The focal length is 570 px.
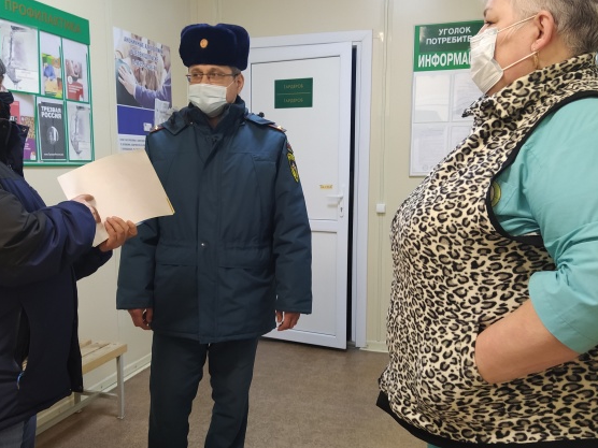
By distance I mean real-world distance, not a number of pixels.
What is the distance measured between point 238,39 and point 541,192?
1.32m

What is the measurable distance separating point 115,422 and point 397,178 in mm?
2286

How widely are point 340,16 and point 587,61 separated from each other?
3.07m

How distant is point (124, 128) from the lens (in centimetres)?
321

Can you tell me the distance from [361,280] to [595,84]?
121 inches

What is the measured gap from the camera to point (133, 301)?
5.81ft

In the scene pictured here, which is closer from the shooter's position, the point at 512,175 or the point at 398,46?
the point at 512,175

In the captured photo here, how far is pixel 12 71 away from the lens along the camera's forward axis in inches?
93.8

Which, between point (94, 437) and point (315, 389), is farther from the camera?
point (315, 389)

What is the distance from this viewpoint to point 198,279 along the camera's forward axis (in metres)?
1.77

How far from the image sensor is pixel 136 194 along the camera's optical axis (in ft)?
4.55

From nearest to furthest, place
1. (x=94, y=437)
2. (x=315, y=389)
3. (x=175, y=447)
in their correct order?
(x=175, y=447) < (x=94, y=437) < (x=315, y=389)

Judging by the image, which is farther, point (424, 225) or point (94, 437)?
point (94, 437)

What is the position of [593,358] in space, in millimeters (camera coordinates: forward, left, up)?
(869, -430, -199)

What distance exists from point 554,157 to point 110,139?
268 cm

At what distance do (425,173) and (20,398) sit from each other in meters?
3.02

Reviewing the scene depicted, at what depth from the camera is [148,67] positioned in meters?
3.46

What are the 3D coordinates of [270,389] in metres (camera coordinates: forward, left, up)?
(3.15, 0.16, -0.93)

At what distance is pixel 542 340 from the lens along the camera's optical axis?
793 millimetres

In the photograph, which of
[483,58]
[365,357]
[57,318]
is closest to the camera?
[483,58]

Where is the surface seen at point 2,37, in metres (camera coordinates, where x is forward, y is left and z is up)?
(2.34, 1.24, 0.78)

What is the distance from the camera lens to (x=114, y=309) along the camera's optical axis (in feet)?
10.1

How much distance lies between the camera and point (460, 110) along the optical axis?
12.0 ft
